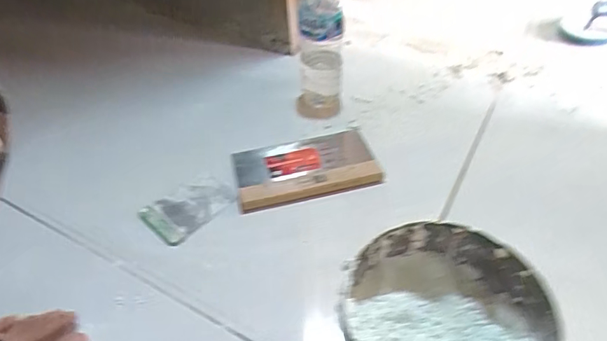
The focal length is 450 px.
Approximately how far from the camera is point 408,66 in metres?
0.857

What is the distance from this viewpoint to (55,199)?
0.848 meters

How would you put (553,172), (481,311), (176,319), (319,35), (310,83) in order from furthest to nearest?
(310,83) → (319,35) → (553,172) → (176,319) → (481,311)

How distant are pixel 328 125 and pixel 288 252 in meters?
0.250

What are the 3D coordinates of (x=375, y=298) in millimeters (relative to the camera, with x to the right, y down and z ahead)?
(62, 109, 380)

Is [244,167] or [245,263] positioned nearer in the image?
[245,263]

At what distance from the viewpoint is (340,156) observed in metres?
0.648

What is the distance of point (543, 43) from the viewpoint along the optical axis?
2.739 ft

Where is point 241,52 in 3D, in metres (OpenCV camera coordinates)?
(-0.112, -0.214, 0.808)

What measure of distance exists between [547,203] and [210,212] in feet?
1.408

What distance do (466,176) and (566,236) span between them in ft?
0.451

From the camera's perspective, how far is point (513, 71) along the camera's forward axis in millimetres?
772

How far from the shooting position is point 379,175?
2.031ft

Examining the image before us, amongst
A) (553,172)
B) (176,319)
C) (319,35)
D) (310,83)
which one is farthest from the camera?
(310,83)

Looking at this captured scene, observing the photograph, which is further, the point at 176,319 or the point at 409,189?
the point at 409,189

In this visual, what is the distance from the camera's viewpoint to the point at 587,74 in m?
0.748

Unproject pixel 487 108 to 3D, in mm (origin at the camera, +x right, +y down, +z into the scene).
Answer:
(293, -99, 713)

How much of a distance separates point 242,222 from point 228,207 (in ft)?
0.128

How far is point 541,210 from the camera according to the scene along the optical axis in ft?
1.807

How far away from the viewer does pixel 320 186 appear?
61.5cm

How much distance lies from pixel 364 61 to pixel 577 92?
359 millimetres

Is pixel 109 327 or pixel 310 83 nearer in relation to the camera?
pixel 109 327

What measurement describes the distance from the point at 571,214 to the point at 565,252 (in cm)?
4.9
